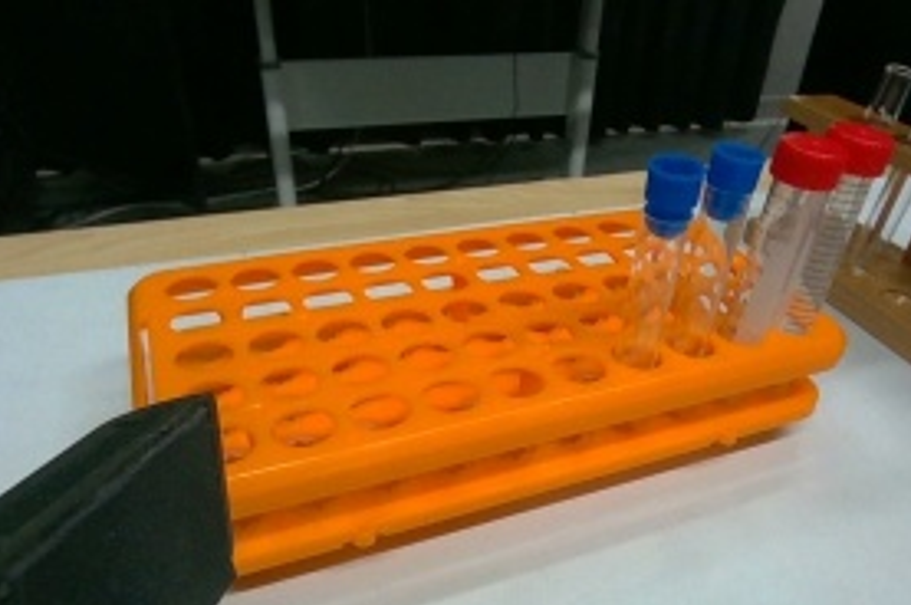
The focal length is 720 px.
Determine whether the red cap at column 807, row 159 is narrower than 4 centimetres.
yes
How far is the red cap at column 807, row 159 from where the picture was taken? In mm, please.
208 millimetres
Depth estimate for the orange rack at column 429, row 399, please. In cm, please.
22.1 centimetres
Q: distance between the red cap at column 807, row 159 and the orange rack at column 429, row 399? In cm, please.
13.3 centimetres
